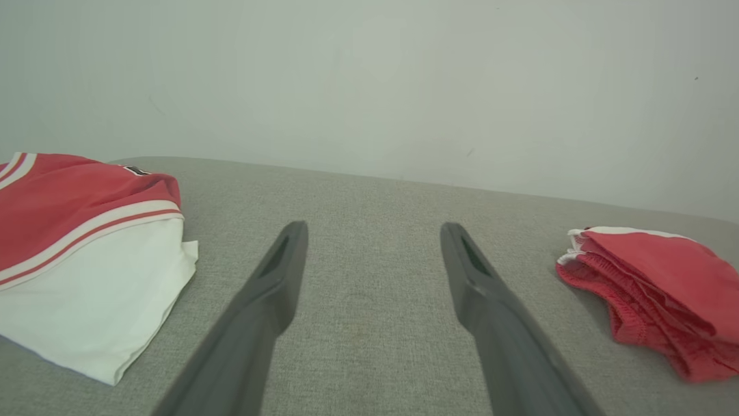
What distance separates the red-and-white jersey located at (x=61, y=249) from the camera? Answer in a sentence. -> I'd estimate 229 mm.
Camera-to-point at (x=16, y=267) range? Answer in a sentence. -> It's roughly 212 mm from the lens.
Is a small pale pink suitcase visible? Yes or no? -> No.
Distance of the point at (x=482, y=83) from the lens? Tell me briefly. -> 600 mm.
